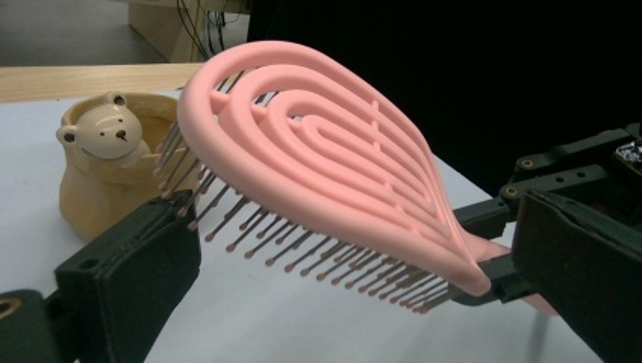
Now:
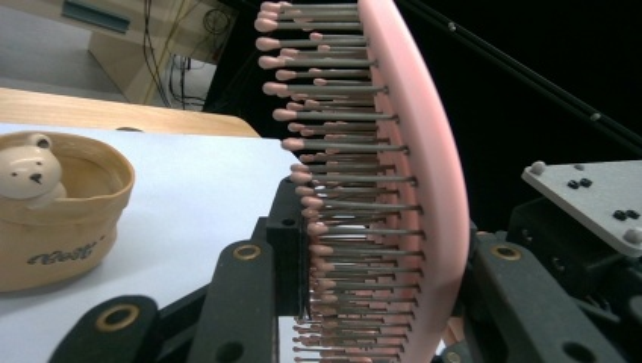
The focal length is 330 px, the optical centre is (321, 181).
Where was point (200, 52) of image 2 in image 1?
[232, 3]
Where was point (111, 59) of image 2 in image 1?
[151, 29]
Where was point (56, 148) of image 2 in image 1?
[130, 108]
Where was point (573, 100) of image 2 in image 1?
out of view
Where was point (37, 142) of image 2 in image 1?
[113, 100]
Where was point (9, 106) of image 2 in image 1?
[79, 82]
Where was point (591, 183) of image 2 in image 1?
out of view
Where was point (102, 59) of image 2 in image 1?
[143, 31]
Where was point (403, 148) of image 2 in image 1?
moved
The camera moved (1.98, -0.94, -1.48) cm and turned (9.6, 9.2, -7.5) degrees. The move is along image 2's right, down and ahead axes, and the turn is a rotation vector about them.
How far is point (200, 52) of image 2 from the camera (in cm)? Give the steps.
Match in image 1: (232, 3)
Lens distortion: small
Corrected for the turn = (232, 3) rotated by (-9.6, -9.2, 7.5) degrees = (202, 49)
Disparity in y = 49 - 52 = -3 px, too small to triangulate
Depth ~ 159.5 cm
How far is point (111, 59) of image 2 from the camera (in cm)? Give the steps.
Match in image 1: (151, 29)
Lens distortion: small
Corrected for the turn = (151, 29) rotated by (-9.6, -9.2, 7.5) degrees = (112, 57)
Disparity in y = 57 - 59 = -2 px, too small to triangulate
Depth ~ 164.9 cm
